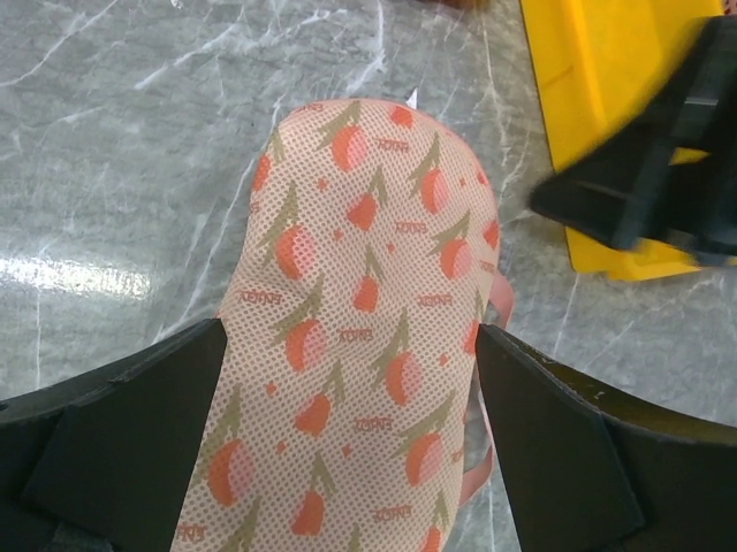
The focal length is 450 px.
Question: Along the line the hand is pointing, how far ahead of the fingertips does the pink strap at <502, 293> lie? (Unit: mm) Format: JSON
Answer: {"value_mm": 137}

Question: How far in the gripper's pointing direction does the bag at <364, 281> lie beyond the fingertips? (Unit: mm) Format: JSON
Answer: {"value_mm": 84}

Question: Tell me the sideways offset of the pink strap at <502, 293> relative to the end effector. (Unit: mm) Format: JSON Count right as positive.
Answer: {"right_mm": 111}

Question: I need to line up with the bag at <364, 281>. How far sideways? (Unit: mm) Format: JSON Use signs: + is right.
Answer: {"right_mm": 3}

